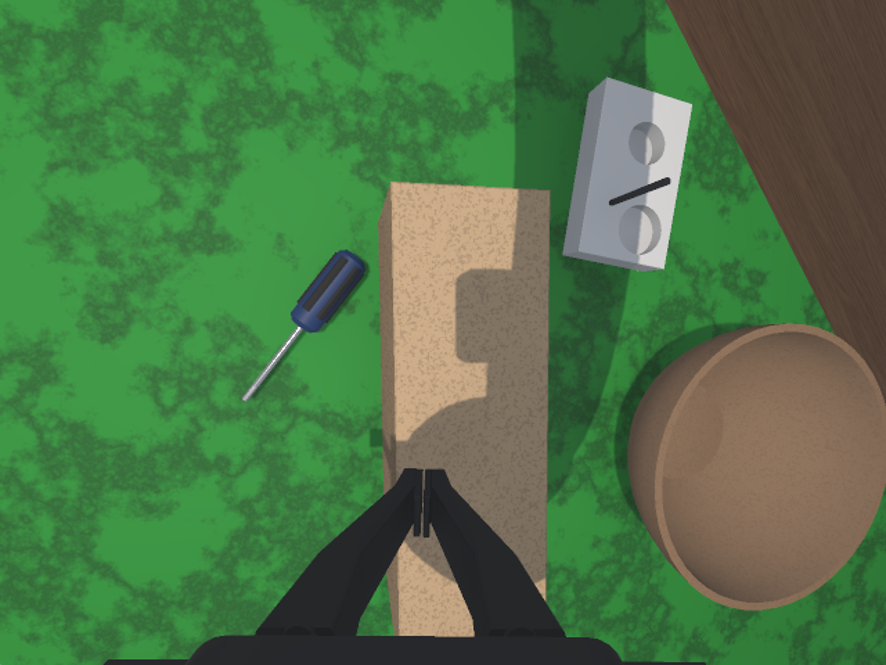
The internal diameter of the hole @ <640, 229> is 1.3 inches.
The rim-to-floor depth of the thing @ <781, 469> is 2.8 inches.
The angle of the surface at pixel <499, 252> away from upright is 90 degrees.
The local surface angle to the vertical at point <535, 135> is 90 degrees.
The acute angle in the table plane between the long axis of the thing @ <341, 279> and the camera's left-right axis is 52 degrees.
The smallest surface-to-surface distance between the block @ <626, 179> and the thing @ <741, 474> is 2.1 inches.
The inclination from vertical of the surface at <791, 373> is 31 degrees.
